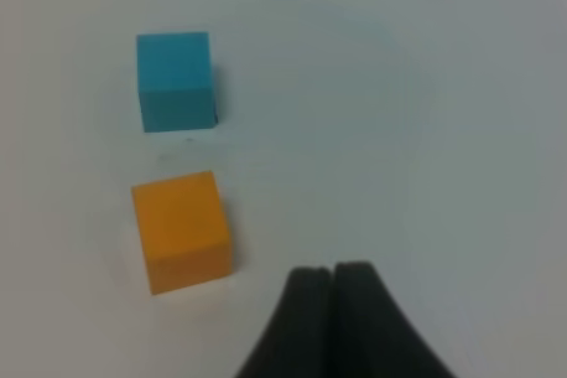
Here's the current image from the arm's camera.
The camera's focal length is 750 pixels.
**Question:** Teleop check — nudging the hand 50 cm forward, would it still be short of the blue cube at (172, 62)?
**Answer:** No.

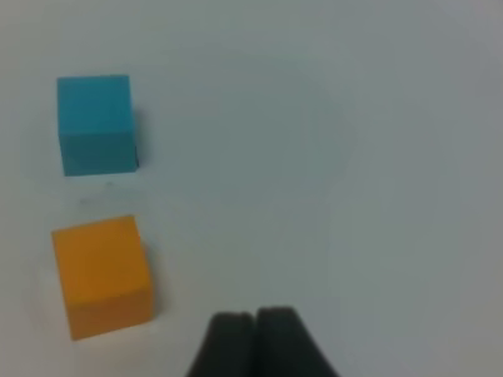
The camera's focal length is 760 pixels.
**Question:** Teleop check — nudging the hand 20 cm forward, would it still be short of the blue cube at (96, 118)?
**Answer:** Yes.

